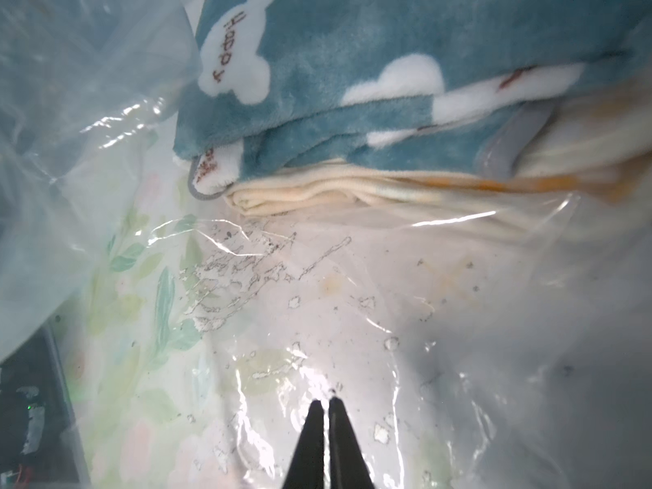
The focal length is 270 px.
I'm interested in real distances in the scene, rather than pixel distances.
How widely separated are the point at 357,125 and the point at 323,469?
4.97 inches

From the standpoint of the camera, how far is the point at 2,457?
0.729 feet

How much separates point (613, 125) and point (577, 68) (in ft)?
0.080

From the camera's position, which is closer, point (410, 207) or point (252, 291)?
point (410, 207)

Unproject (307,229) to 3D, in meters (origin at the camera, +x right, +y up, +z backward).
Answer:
(-0.012, 0.009, -0.184)

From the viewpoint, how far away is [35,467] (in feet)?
0.725

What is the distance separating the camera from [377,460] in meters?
0.135

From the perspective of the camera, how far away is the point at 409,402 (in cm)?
13.5

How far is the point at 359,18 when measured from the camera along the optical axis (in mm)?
122

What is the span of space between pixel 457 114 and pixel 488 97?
1.2 cm

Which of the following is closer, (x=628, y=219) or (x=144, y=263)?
(x=628, y=219)

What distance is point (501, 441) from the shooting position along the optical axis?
0.117 m

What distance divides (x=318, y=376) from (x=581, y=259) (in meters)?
0.136

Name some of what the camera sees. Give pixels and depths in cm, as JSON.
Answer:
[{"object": "folded cream cloth", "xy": [306, 194], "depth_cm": 17.5}]

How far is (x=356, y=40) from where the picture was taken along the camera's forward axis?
0.123 meters

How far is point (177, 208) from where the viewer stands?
25.2 centimetres

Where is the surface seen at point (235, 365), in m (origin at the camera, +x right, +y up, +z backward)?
(-0.062, -0.077, -0.184)

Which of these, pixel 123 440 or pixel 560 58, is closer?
pixel 560 58
